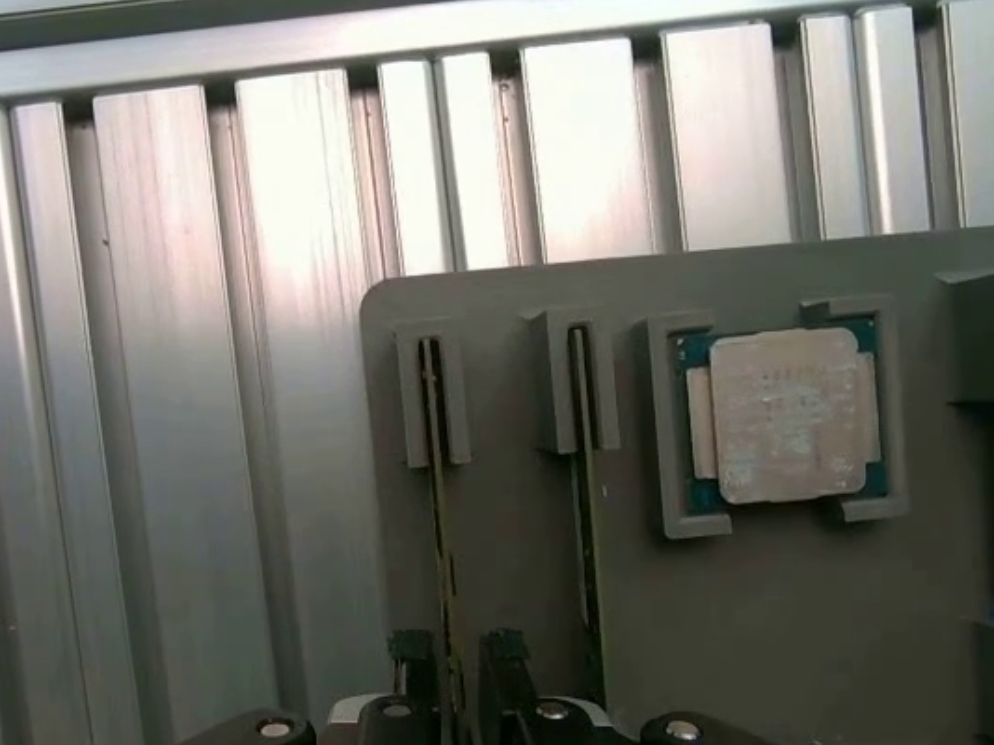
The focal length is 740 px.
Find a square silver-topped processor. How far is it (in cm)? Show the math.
Location: (784, 384)
Edge pixels: (784, 332), (792, 499)
Apparent span = √((792 - 784)² + (499 - 332)²) = 167 px
Physical span ≈ 4.3 cm
Distance from the camera = focal length · physical span / apparent span = 740 · 4.3 / 167 = 19.1 cm
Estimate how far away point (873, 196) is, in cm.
20.6
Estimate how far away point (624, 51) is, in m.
0.204
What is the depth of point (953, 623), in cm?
20.1
